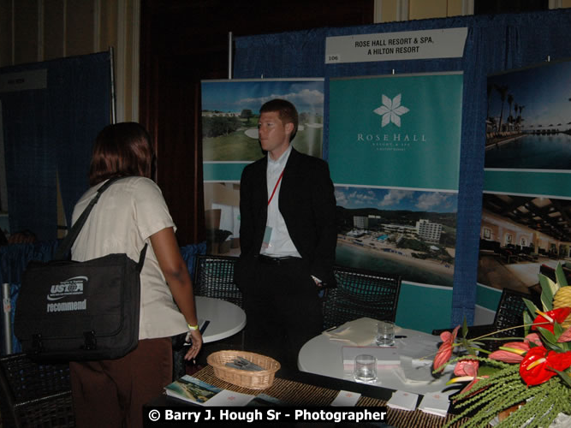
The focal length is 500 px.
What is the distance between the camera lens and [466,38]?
3.28 metres

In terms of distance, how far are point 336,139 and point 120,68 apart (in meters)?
2.73

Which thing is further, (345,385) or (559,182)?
(559,182)

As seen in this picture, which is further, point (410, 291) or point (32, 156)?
point (32, 156)

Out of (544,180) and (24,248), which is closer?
(544,180)

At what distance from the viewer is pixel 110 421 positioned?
1.73m

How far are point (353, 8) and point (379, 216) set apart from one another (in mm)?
1714

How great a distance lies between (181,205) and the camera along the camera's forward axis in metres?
5.20

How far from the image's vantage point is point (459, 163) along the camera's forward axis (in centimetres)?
334

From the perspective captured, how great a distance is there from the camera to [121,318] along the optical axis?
161 centimetres

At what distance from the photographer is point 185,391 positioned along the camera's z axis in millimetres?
1465

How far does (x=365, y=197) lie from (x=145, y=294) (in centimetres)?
220

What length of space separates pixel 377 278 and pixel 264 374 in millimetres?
1418

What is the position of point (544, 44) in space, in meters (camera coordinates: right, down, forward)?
(1.63, -1.07, 3.15)

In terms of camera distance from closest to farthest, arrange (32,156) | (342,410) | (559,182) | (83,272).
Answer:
1. (342,410)
2. (83,272)
3. (559,182)
4. (32,156)

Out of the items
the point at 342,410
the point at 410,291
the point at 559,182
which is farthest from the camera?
the point at 410,291

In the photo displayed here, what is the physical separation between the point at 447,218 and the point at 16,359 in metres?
2.61

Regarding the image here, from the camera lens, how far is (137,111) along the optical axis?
16.8 ft

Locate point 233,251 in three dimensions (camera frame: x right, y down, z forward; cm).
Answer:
(-41, 29, 393)

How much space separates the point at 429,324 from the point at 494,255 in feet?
2.12

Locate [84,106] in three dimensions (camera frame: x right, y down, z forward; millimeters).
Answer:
(-2052, -1097, 5190)

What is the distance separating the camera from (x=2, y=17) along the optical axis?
6.42 m

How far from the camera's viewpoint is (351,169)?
3667 mm
